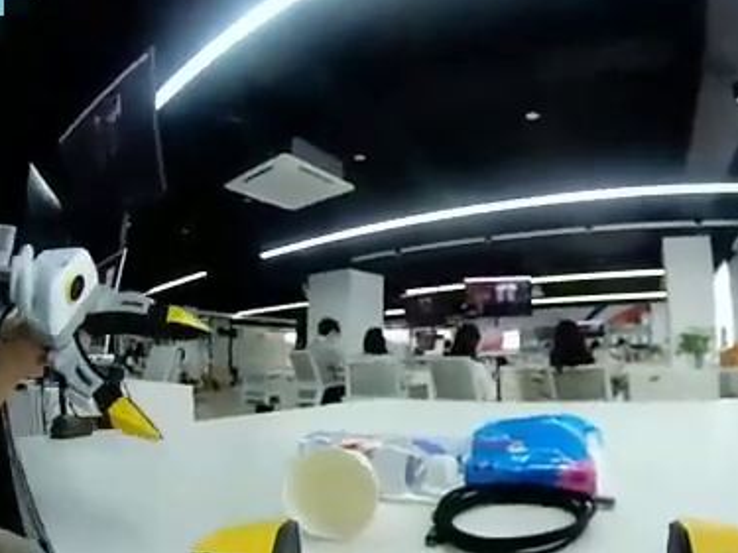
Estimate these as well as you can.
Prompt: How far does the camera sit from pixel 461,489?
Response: roughly 0.34 metres

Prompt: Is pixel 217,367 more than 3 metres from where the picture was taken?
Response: yes

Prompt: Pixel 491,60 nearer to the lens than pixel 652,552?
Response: no

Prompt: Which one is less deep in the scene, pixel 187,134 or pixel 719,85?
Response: pixel 719,85

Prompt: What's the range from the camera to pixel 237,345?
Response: roughly 5.44 metres

